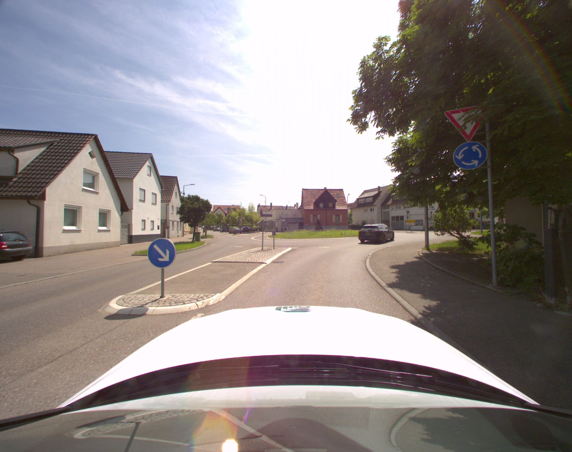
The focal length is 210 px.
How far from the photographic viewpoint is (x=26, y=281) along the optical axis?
6.09 metres

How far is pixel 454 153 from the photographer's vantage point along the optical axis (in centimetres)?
470

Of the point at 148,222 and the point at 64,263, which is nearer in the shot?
the point at 64,263

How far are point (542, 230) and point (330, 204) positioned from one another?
43265mm

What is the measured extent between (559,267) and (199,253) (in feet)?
42.7

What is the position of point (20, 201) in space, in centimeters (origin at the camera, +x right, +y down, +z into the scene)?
(-1370, -116, 1087)

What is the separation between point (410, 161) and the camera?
5.56 meters

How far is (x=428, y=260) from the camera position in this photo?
7184 mm

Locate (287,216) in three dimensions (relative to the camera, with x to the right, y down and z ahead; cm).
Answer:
(-73, -214, 5895)

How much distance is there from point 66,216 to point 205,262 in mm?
10414

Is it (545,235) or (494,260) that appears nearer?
(545,235)

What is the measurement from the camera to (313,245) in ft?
49.9

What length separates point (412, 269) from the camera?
630cm

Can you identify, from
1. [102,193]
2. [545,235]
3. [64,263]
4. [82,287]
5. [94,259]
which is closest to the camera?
[545,235]

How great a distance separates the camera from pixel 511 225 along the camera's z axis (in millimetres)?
4363

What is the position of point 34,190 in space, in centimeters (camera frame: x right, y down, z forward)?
(-1275, -169, 1070)

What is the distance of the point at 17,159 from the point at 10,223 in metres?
3.33

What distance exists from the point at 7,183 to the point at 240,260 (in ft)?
42.3

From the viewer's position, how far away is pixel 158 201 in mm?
24511

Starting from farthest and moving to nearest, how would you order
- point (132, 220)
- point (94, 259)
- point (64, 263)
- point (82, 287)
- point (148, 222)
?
point (148, 222) > point (132, 220) > point (94, 259) > point (64, 263) > point (82, 287)

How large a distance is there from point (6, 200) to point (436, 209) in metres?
20.6

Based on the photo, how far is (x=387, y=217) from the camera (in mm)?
52730
